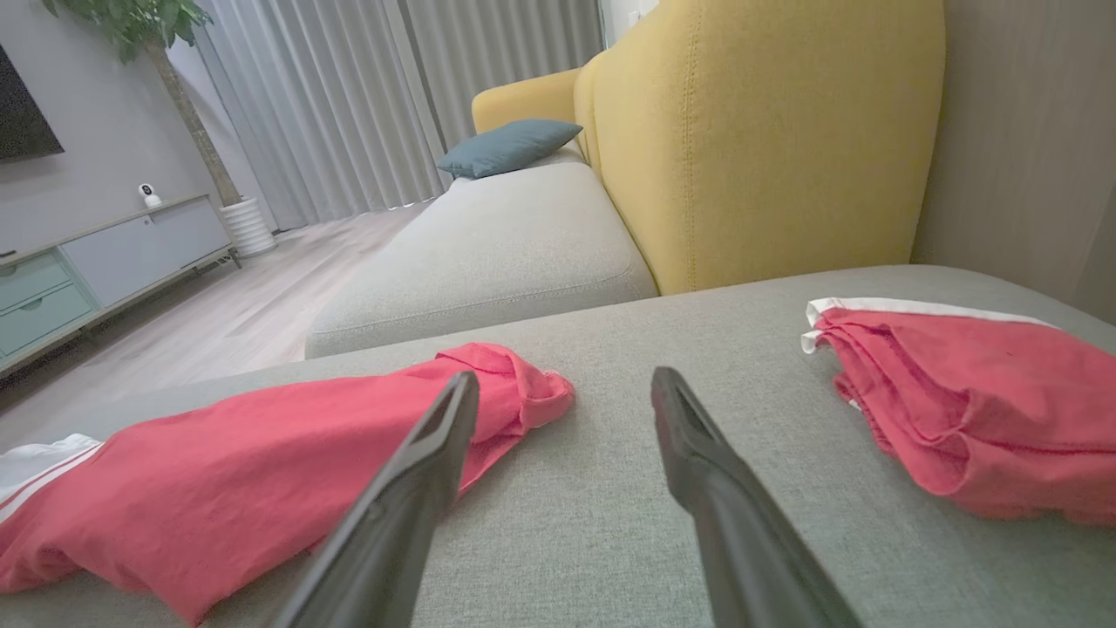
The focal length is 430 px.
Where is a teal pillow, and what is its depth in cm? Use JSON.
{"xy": [501, 151], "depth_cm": 158.0}
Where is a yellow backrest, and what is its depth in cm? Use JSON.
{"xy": [757, 101], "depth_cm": 44.2}
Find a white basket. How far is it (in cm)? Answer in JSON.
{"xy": [254, 238], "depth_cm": 300.9}
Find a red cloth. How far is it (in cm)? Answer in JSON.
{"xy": [214, 487], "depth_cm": 21.5}
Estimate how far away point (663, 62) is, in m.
0.484
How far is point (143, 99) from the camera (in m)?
2.578
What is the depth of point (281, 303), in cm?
193.9
